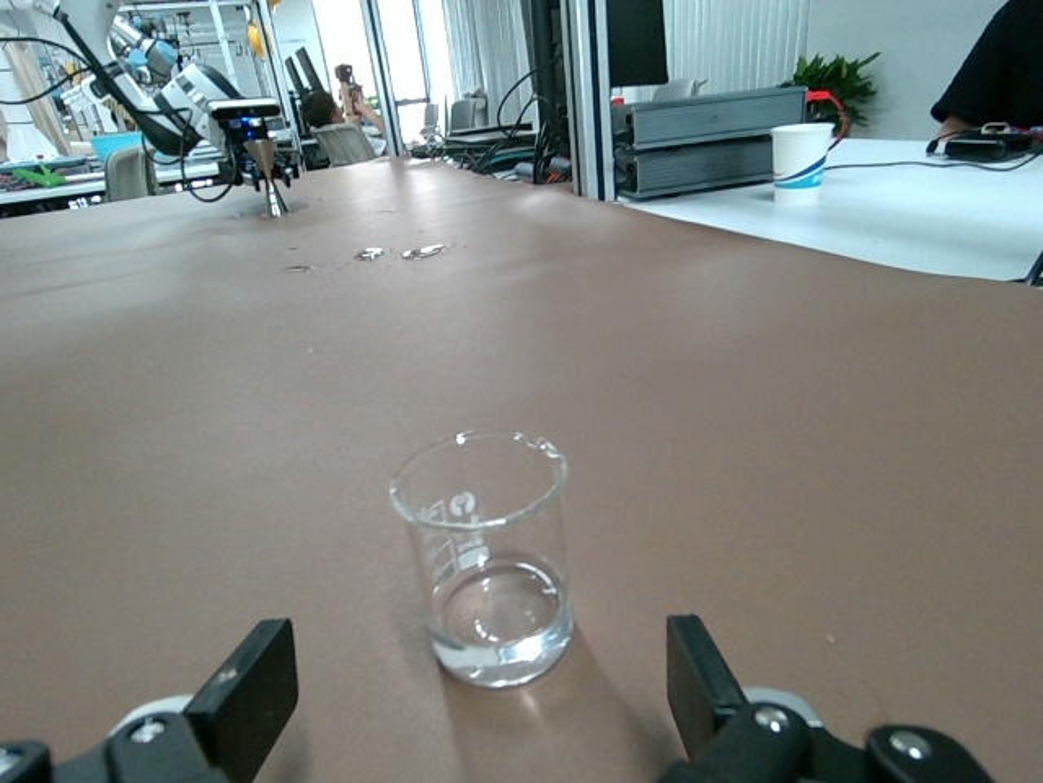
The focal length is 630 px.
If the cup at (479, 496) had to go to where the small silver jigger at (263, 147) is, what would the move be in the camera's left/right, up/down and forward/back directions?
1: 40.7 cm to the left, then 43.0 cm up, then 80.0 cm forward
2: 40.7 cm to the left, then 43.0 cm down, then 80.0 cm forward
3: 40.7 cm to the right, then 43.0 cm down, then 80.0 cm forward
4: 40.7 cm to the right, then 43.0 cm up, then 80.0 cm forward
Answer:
1
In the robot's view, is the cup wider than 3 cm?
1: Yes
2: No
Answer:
1
